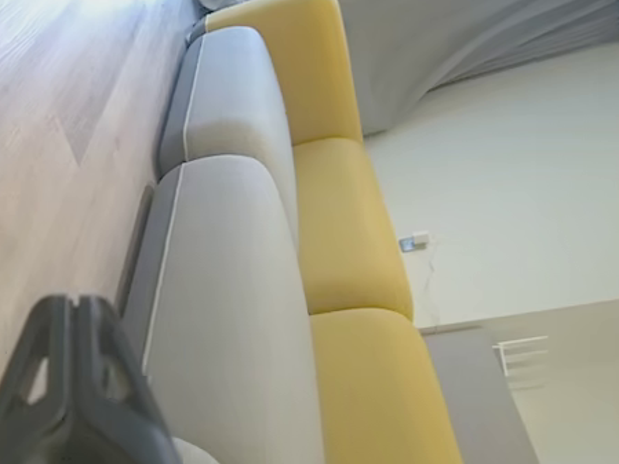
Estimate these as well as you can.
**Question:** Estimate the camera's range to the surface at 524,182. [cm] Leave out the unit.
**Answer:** 318

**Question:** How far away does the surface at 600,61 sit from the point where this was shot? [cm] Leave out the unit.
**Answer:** 400

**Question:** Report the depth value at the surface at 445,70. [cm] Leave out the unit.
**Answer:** 380

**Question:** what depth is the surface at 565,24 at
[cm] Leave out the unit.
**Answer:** 384

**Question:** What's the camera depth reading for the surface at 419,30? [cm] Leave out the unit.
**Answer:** 372

